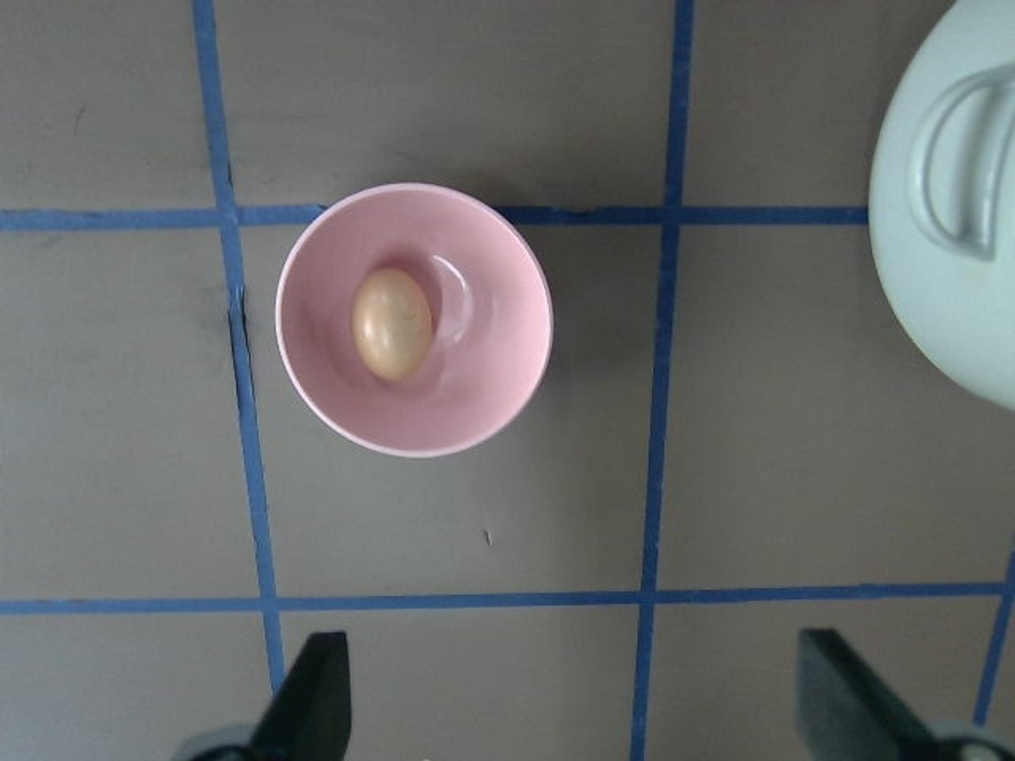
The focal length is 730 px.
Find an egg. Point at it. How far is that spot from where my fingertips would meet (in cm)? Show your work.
Where the fingertips would meet: pixel (568, 646), depth: about 16.0 cm
Egg: pixel (392, 321), depth: about 37.3 cm
Ahead = object depth - fingertip depth = 37.3 - 16.0 = 21.3 cm
Right of the fingertips: about -7.4 cm
Down from the fingertips: about -8.8 cm
Straight-line distance = sqrt(ahead^2 + right^2 + down^2) = sqrt(21.3^2 + (-7.4)^2 + (-8.8)^2) = 24.2 cm
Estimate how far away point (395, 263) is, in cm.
39.0
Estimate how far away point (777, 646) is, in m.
0.48
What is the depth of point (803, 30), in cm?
37.4
